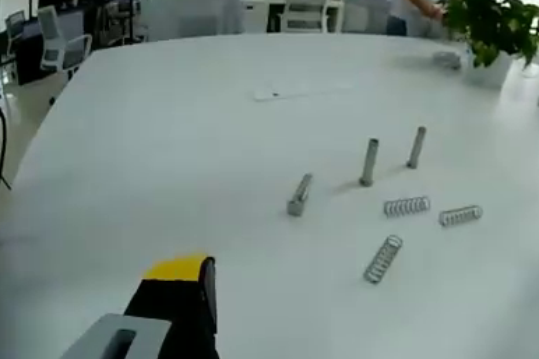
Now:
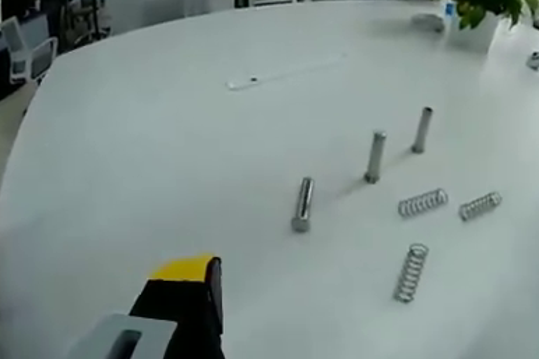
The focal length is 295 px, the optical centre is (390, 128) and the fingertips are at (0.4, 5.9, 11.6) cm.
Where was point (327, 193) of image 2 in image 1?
[324, 188]
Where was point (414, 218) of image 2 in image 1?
[397, 218]
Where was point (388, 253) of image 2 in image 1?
[367, 242]
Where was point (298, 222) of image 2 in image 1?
[293, 206]
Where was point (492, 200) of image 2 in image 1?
[473, 212]
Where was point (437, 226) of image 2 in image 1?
[417, 227]
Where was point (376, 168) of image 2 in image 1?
[369, 172]
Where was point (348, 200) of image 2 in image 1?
[342, 197]
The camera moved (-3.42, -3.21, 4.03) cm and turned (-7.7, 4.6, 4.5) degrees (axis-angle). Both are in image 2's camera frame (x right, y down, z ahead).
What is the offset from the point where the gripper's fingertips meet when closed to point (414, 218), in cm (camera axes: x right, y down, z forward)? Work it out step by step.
Same point in image 1: (397, 218)
Lens distortion: small
With the camera's turn undone = (397, 218) rotated by (7.7, -4.6, -4.5) degrees = (379, 176)
Parallax in y = 176 − 218 = -42 px
Pixels from centre = 176 − 128 = 48 px
Depth = (focal length × move down − pixels from centre × move ahead) ÷ parallax = (295 × (-3.21) − 48 × 4.03) ÷ (-42) = (-946.95 − 193.44) ÷ (-42) = -1140.39 ÷ (-42) = 27.2 cm
Right of the camera ≈ 2.2 cm
Down from the camera ≈ 8.6 cm
From the fingertips = (right, down, depth) − fingertips = (2.2, 8.6, 27.2) − (0.4, 5.9, 11.6) = (1.8, 2.7, 15.6) cm
If I closed now, would that point be between the fingertips? no
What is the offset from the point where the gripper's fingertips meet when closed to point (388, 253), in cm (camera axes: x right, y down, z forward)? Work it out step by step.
Same point in image 1: (367, 242)
Lens distortion: small
With the camera's turn undone = (367, 242) rotated by (7.7, -4.6, -4.5) degrees = (352, 201)
Parallax in y = 201 − 253 = -52 px
Pixels from centre = 201 − 128 = 73 px
Depth = (focal length × move down − pixels from centre × move ahead) ÷ parallax = (295 × (-3.21) − 73 × 4.03) ÷ (-52) = (-946.95 − 294.19) ÷ (-52) = -1241.14 ÷ (-52) = 23.9 cm
Right of the camera ≈ -0.2 cm
Down from the camera ≈ 10.8 cm
From the fingertips = (right, down, depth) − fingertips = (-0.2, 10.8, 23.9) − (0.4, 5.9, 11.6) = (-0.6, 4.9, 12.3) cm
If I closed now, would that point be between the fingertips? no
